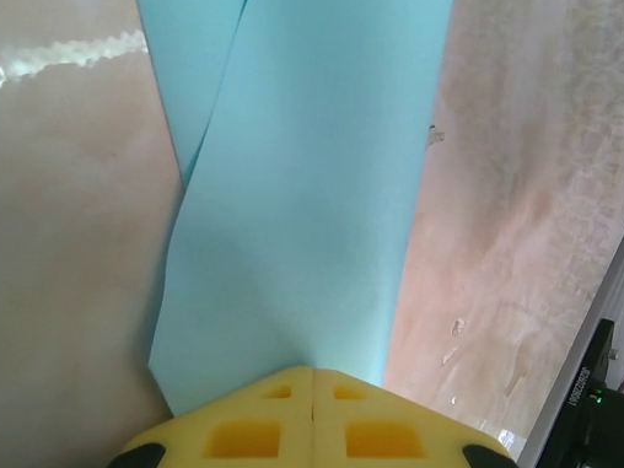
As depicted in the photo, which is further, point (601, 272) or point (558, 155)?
point (601, 272)

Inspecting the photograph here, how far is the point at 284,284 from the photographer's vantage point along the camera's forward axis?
0.085 m

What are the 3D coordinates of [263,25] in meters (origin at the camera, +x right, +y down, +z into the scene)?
(-0.007, -0.031, 0.071)

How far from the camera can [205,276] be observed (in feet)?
0.241

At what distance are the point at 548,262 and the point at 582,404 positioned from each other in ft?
0.567

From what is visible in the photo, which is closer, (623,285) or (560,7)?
(560,7)

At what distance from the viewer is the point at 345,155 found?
0.088 meters

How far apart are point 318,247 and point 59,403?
0.047 metres

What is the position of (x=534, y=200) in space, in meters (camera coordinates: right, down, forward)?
(0.094, -0.014, 0.202)

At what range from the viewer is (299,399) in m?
0.077

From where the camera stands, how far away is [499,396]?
0.219 meters

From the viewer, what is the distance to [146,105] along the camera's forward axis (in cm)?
6.1

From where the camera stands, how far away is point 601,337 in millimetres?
407

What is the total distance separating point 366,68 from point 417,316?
0.246 feet

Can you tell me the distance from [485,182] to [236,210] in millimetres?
107

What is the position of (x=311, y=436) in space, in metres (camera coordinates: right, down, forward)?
(0.000, 0.027, 0.066)

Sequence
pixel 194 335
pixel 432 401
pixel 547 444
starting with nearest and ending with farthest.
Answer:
pixel 194 335 → pixel 432 401 → pixel 547 444

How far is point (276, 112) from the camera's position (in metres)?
0.076

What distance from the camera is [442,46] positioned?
0.346ft

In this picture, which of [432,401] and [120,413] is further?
[432,401]

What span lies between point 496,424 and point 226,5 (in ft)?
0.723

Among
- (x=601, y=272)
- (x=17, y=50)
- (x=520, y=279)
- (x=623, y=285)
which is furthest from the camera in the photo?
(x=623, y=285)
